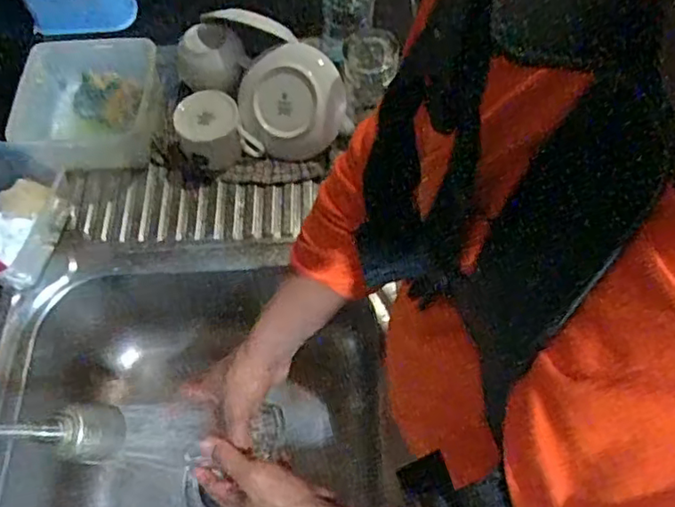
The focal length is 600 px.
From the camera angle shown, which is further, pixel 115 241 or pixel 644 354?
pixel 115 241

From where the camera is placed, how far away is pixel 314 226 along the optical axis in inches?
20.86

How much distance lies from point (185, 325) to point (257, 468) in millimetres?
366

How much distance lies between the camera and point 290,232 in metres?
0.75

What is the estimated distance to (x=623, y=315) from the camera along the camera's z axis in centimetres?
22.6

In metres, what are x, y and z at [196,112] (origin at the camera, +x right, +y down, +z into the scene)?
(-0.177, -0.176, 0.748)

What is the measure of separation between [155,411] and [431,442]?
0.33 metres

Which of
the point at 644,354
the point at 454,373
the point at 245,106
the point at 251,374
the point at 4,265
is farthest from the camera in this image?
the point at 245,106

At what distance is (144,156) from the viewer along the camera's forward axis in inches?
31.84

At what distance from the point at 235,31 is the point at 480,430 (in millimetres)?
573

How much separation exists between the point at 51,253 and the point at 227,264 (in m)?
0.23

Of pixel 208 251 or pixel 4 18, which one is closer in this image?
pixel 208 251

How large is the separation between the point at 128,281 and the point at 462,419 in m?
0.51

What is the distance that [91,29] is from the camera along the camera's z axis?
956mm

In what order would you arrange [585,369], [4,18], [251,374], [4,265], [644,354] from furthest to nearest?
[4,18] → [4,265] → [251,374] → [585,369] → [644,354]

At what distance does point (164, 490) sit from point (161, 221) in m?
0.36

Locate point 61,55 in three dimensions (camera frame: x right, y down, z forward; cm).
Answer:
(-36.5, -26.2, 79.2)

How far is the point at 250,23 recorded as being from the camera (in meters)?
0.74

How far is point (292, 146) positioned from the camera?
2.532ft

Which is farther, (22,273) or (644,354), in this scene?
(22,273)

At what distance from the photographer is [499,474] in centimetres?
31.7

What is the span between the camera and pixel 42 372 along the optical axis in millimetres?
790

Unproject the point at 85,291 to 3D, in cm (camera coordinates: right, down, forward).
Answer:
(-31.3, 4.7, 74.6)
